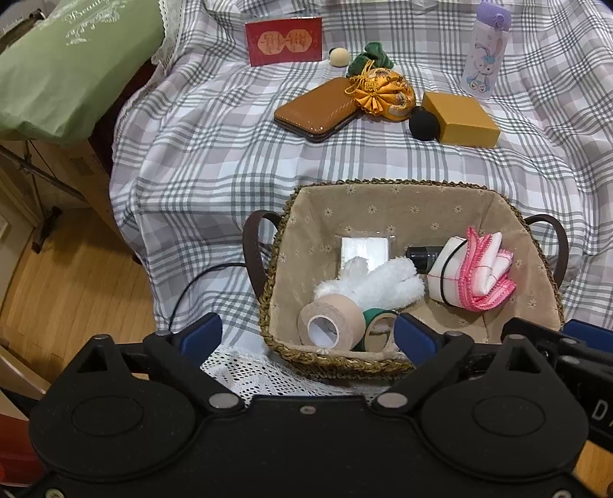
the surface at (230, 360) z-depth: 22.0 centimeters
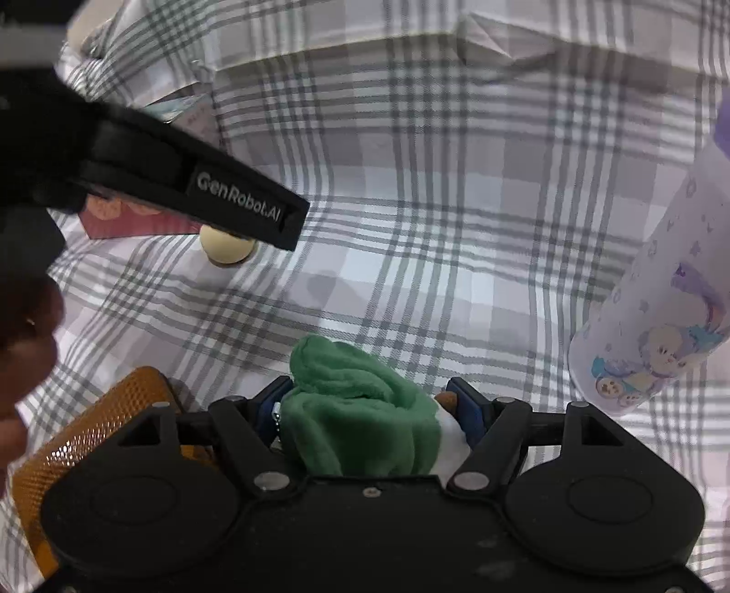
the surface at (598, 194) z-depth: 16.2 centimeters
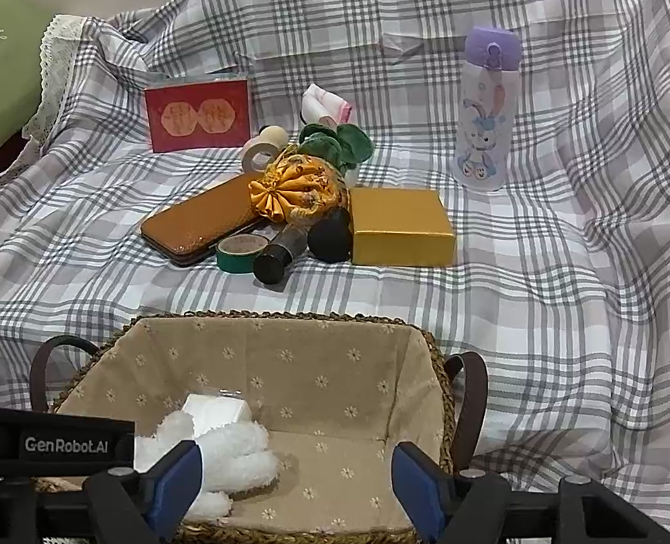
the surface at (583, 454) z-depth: 30.0 centimeters
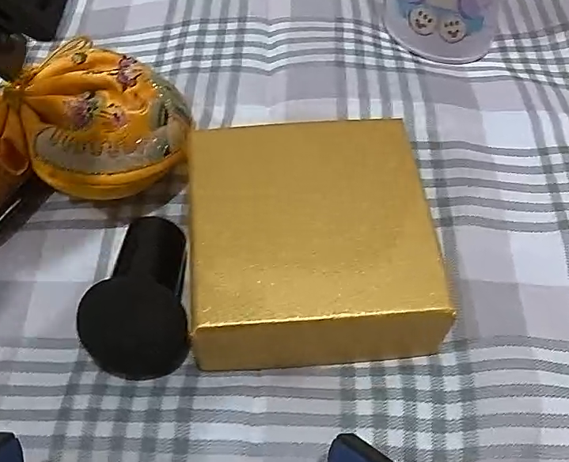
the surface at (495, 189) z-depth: 24.5 centimeters
